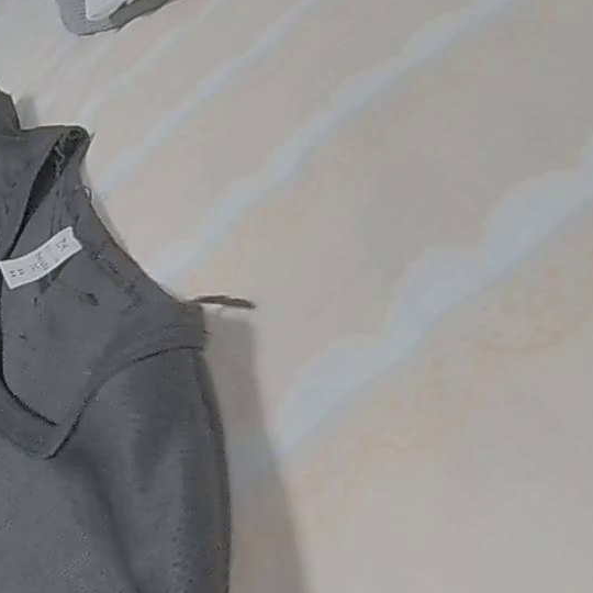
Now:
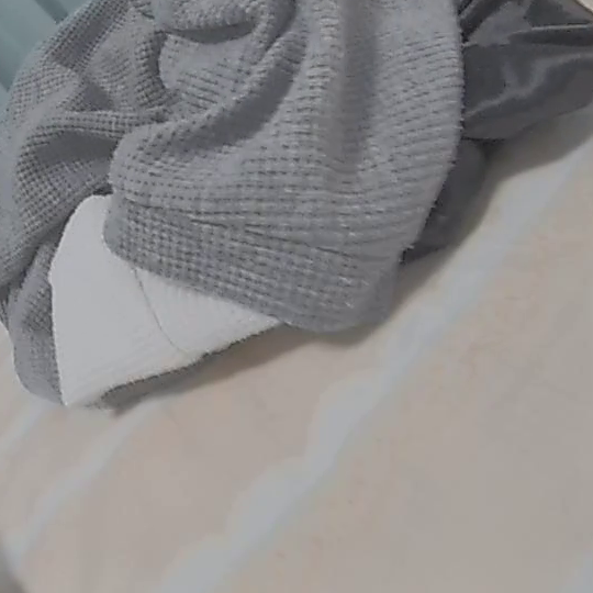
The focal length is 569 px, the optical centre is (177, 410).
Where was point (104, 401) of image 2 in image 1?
[111, 20]
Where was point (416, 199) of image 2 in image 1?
out of view
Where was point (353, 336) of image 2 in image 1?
out of view
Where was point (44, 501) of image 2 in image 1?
[68, 74]
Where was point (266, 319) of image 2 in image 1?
out of view
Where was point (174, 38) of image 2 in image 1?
out of view
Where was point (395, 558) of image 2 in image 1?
[212, 37]
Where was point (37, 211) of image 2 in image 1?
out of view
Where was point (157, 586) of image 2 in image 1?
[118, 78]
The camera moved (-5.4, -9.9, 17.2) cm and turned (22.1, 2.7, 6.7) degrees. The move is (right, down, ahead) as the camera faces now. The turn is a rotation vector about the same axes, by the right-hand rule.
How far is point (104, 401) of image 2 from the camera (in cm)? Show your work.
Match in image 1: (111, 20)
Lens distortion: too large to triangulate
Depth by eye ≈ 21.7 cm
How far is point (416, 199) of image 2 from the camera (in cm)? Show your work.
Match in image 1: out of view, so can't triangulate
Depth by eye ≈ 13.3 cm
